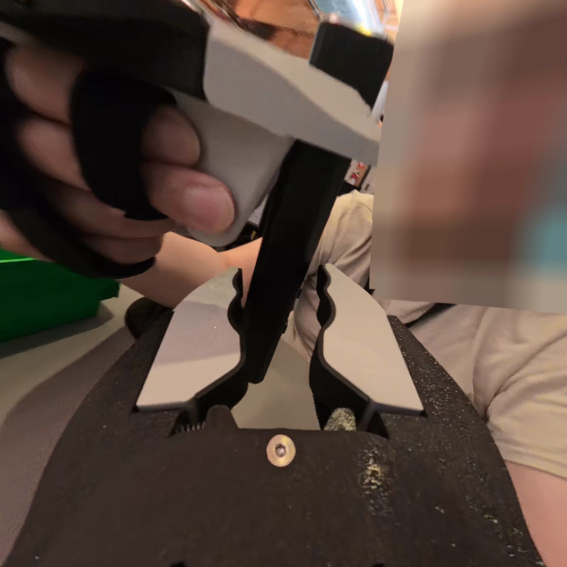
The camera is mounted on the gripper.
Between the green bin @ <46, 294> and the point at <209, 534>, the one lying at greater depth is the green bin @ <46, 294>.
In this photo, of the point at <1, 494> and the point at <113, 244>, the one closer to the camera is the point at <113, 244>.
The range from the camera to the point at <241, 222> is 8cm.
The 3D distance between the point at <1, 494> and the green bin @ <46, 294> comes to 16cm.
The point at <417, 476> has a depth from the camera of 5cm.
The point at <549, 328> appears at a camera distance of 27cm.
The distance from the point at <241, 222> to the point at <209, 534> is 7cm.
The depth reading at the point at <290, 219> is 10cm.
